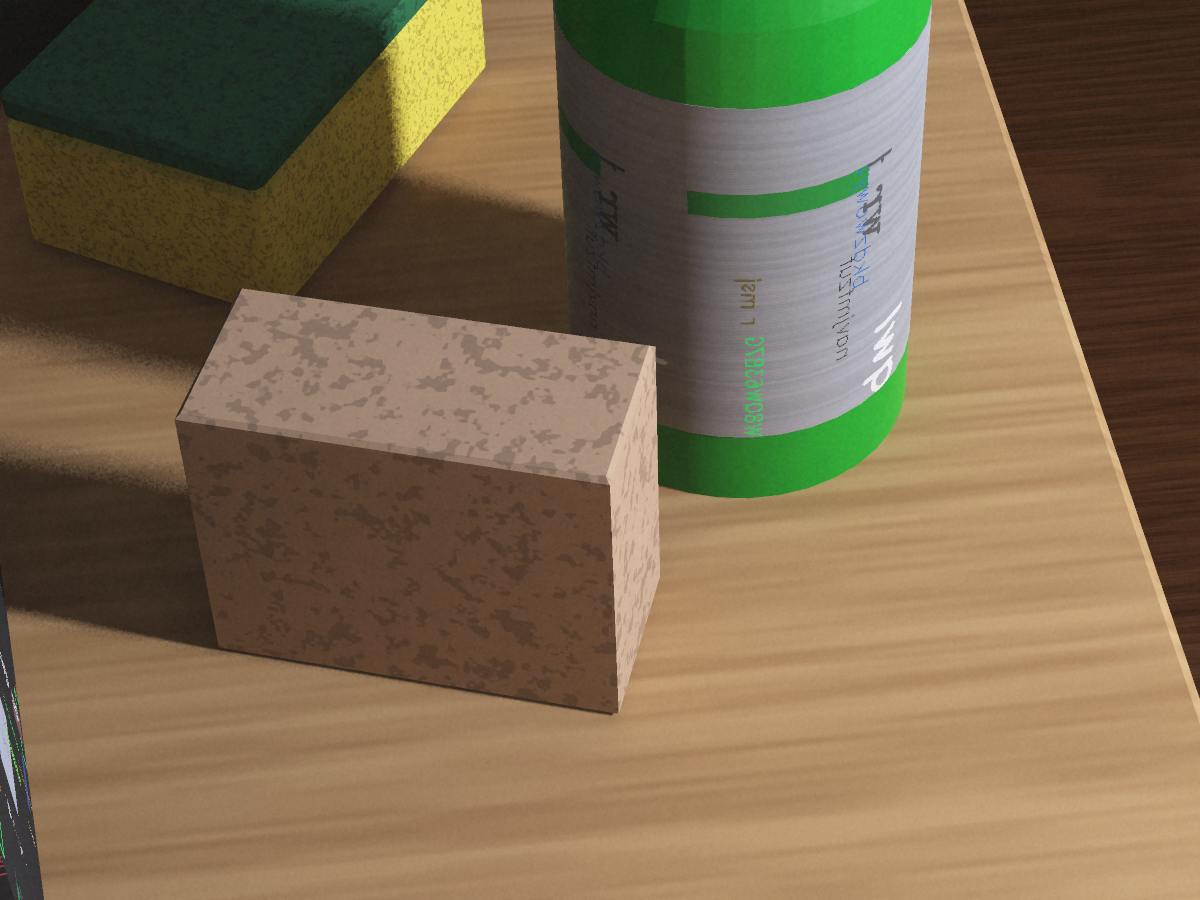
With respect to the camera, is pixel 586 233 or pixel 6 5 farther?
pixel 6 5

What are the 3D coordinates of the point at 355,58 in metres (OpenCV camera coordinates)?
(-0.046, -0.073, 0.511)

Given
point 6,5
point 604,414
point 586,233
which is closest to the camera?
point 604,414

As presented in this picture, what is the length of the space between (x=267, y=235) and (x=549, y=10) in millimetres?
110

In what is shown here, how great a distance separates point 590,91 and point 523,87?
0.134m

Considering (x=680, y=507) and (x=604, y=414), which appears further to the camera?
(x=680, y=507)

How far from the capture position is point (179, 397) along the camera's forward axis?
0.500m

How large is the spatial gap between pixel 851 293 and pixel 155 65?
0.145 m

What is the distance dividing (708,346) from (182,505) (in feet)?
0.326

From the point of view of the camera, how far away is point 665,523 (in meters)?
0.474

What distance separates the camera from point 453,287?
20.45 inches

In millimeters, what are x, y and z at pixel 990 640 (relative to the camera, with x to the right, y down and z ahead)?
(65, 32, 453)

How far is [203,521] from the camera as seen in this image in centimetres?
43.3

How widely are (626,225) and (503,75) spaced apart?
132mm

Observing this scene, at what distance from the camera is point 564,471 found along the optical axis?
0.407m

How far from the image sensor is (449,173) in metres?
0.544

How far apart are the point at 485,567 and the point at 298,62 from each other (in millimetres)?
130

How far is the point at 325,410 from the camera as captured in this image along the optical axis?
41.7 centimetres

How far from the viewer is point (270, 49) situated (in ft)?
1.682

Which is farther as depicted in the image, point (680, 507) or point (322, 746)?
point (680, 507)

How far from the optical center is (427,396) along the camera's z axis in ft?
1.374

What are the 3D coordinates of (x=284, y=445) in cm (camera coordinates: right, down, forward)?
(-4.8, -0.1, 41.6)

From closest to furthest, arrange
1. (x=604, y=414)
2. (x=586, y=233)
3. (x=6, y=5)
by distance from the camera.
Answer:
1. (x=604, y=414)
2. (x=586, y=233)
3. (x=6, y=5)
